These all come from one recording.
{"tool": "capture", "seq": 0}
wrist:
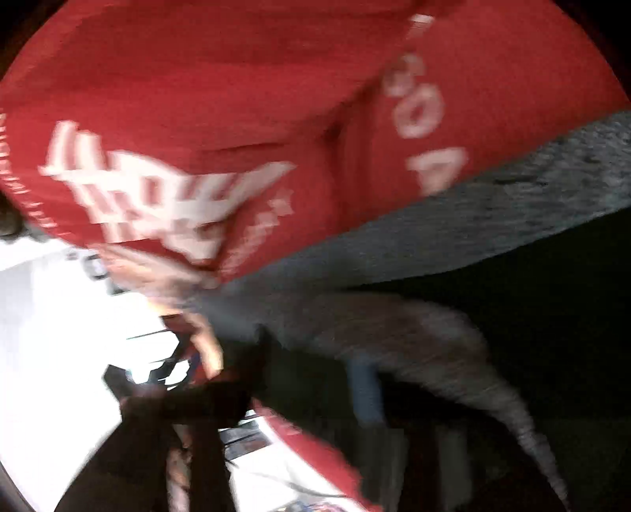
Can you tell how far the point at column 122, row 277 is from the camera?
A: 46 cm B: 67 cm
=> A
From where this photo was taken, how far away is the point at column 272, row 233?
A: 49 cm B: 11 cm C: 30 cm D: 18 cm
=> C
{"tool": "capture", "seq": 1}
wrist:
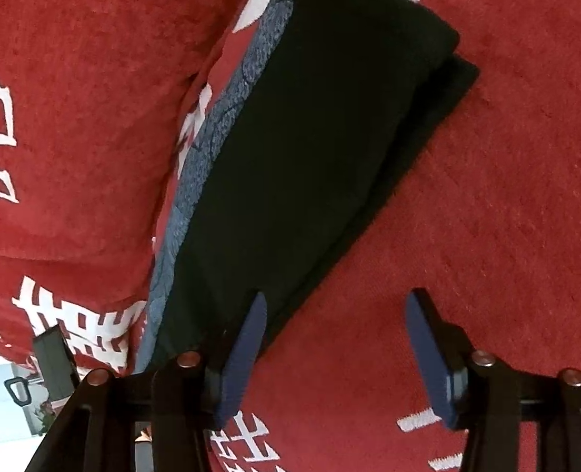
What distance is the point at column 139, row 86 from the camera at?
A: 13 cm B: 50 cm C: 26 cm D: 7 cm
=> C
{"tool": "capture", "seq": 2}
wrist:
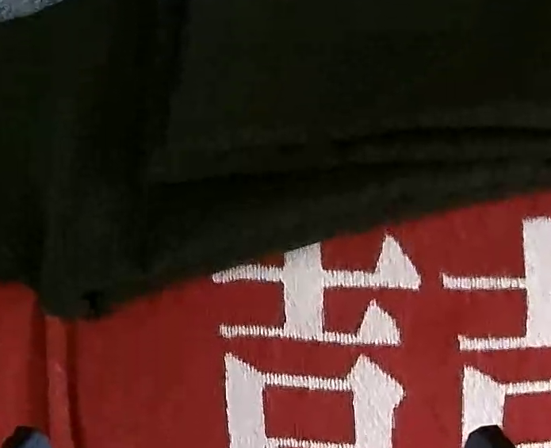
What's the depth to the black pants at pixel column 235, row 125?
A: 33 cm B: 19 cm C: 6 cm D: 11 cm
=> B
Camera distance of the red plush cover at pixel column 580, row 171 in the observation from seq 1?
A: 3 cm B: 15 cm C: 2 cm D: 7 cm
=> D
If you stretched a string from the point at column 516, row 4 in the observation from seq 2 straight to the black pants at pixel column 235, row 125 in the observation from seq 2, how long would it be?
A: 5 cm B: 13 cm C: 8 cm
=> B
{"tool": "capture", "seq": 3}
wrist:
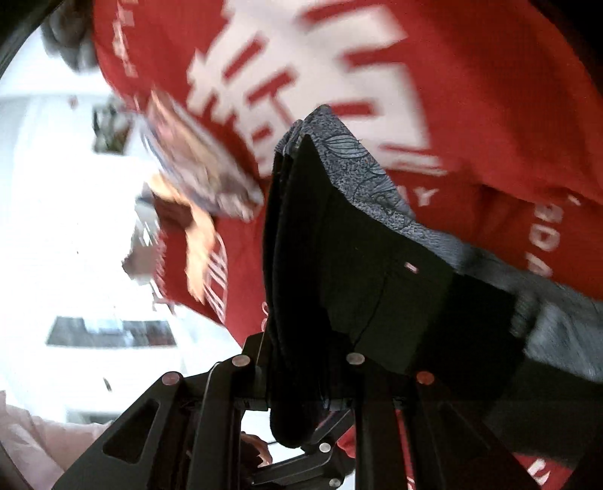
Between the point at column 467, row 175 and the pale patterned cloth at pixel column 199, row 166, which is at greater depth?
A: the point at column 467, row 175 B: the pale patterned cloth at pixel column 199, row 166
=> B
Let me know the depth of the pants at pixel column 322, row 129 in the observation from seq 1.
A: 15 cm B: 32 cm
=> A
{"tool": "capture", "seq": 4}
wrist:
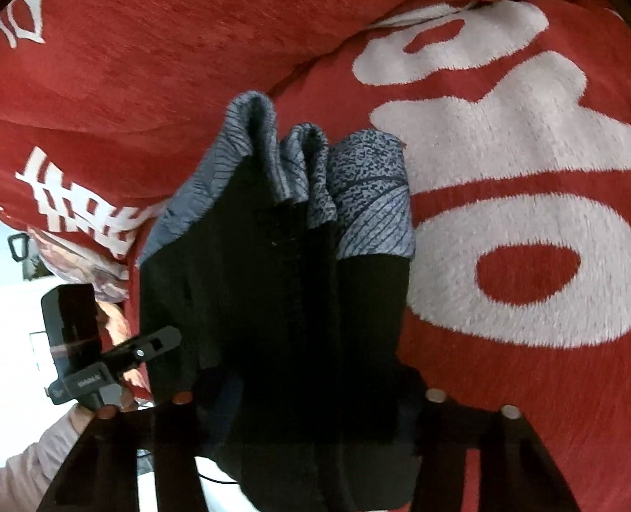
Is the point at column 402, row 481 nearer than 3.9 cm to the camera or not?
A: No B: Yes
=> A
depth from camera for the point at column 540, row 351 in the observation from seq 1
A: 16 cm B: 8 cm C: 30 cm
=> B
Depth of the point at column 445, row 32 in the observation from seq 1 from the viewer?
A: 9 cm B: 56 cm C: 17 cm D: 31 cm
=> A
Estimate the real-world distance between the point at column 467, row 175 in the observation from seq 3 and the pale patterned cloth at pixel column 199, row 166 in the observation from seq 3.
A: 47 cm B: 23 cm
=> A
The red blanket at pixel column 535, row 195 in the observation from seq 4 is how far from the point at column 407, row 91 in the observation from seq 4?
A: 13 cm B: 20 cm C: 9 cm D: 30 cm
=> C
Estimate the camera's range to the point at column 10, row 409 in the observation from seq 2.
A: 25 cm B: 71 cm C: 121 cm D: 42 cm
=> A
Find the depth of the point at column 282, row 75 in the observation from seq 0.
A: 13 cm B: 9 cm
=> A
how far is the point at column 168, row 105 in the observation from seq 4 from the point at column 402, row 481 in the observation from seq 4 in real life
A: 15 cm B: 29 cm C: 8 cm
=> B
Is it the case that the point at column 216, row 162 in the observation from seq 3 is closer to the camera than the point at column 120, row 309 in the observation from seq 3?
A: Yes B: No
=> A
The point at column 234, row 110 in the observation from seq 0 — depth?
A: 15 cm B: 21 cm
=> A
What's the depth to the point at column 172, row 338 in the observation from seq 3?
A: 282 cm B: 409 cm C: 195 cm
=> A
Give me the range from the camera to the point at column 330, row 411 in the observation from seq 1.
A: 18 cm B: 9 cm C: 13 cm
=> A
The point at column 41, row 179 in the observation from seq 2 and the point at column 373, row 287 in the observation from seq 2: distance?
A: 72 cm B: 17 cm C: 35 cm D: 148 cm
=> B
